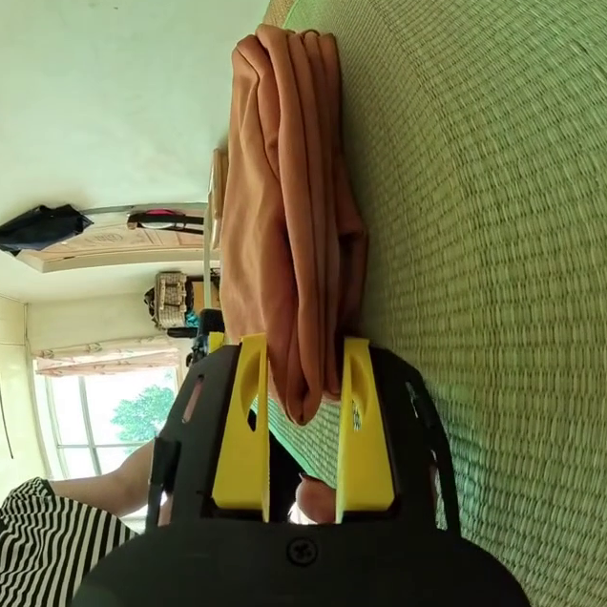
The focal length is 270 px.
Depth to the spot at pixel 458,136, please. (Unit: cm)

10 cm

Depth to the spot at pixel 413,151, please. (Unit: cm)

13 cm

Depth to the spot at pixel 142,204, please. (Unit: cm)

133 cm

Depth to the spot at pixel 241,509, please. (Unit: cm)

5 cm

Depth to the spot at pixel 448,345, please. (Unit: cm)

11 cm

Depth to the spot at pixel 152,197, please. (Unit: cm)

129 cm

